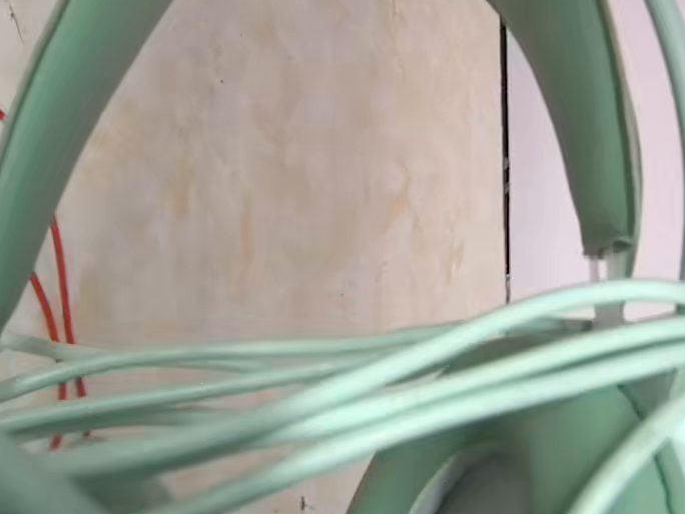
Question: Estimate the camera's range to pixel x=475, y=202. Tell me briefly.
Answer: Pixel x=475, y=202 sits about 68.0 cm away.

Question: What is the distance between pixel x=139, y=6 and pixel x=442, y=154, measured point to point? Tell me briefly.
Answer: About 53.3 cm, straight-line.

Question: Report the point-to-point distance between pixel x=30, y=144 and pixel x=621, y=377. Tell me briefly.
Answer: approx 10.8 cm

Question: Check which of pixel x=621, y=377 and pixel x=276, y=111 is farther from the camera. Tell me briefly.
Answer: Pixel x=276, y=111 is the more distant one.

Question: how far apart pixel x=312, y=207 and pixel x=276, y=111
Tell me briefly.
Answer: Somewhere around 7.1 cm.

Question: Pixel x=30, y=144 and pixel x=312, y=207: which of them is farther from the lens? Tell me briefly.
Answer: Pixel x=312, y=207 is the farther one.

Question: In terms of distance from the camera, by what margin does pixel x=442, y=154 exceed pixel x=139, y=6? Tell me briefly.
Answer: Roughly 51.3 cm.

